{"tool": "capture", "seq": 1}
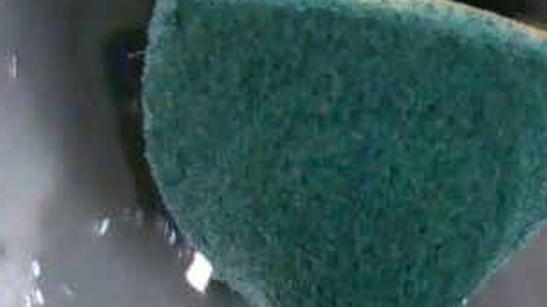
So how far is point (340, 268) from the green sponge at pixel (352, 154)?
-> 1.4 cm
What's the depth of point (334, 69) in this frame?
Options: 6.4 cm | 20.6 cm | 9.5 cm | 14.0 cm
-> 6.4 cm
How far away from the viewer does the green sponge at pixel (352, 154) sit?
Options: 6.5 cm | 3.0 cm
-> 6.5 cm
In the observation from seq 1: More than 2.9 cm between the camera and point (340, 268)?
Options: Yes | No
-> Yes
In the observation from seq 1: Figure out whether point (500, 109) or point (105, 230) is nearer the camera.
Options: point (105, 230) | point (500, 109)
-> point (500, 109)
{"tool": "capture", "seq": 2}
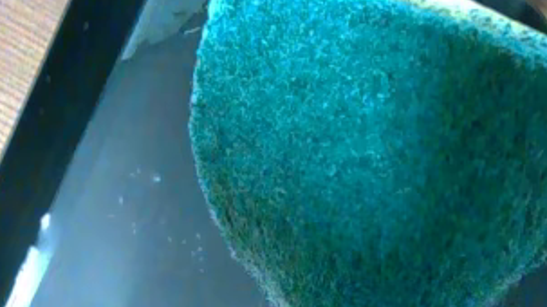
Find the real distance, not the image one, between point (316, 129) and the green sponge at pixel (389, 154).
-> 0.9 cm
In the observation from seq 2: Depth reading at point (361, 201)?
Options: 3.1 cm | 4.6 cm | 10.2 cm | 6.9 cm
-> 6.9 cm
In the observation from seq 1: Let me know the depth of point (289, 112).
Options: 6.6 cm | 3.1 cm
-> 6.6 cm
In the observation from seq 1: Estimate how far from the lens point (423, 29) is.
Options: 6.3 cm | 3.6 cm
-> 6.3 cm
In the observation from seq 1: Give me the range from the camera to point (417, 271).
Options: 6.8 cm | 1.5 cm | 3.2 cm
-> 6.8 cm
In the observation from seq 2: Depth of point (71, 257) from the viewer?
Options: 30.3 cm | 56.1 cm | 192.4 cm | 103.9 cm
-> 30.3 cm
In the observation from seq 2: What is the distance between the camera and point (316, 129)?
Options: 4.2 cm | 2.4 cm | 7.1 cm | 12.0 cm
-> 7.1 cm
